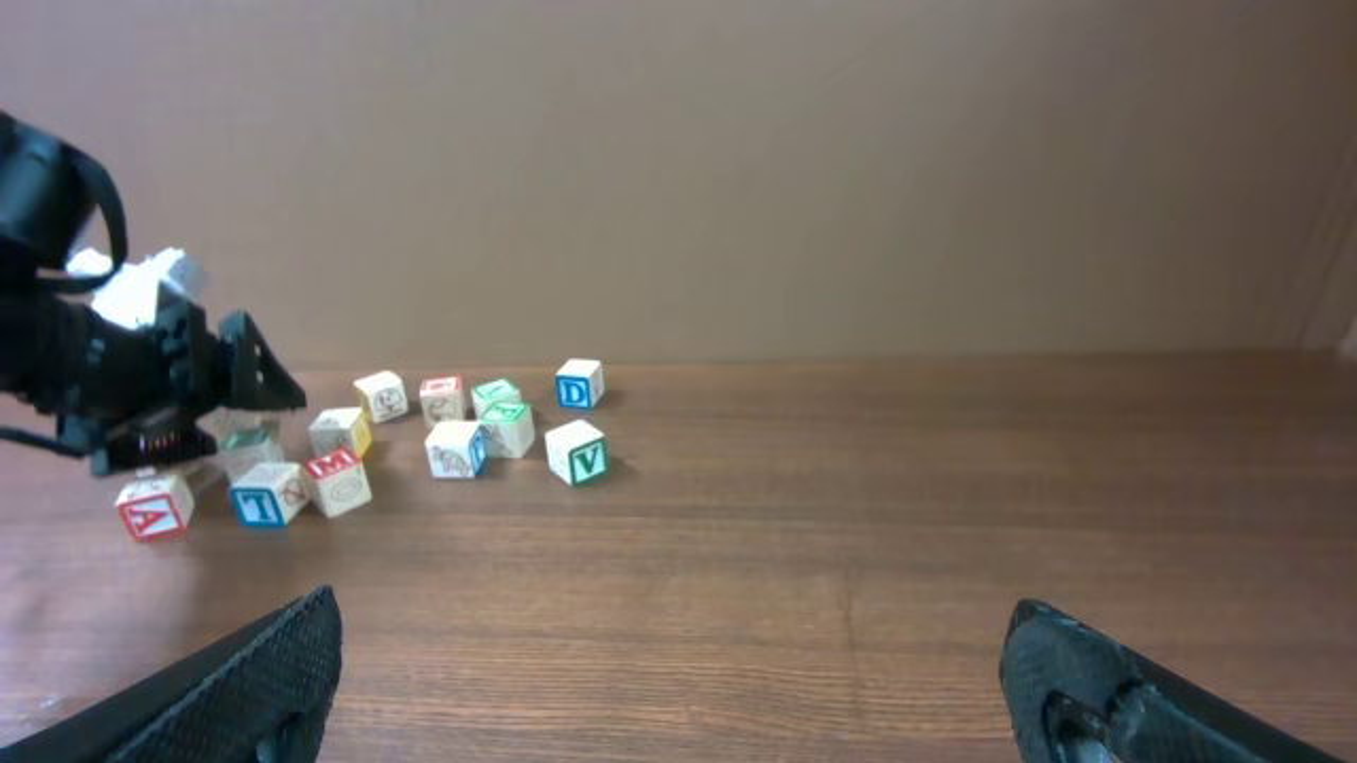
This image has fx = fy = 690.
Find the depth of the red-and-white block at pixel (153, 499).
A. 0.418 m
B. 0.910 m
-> A
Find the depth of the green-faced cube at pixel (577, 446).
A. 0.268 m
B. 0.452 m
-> B
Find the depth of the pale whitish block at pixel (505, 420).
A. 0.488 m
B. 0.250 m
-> A
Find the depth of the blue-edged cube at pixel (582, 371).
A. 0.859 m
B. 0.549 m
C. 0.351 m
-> B
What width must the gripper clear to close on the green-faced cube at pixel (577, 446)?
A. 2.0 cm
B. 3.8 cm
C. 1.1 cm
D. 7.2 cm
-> B
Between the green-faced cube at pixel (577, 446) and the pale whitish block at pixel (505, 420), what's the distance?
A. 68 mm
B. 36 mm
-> A
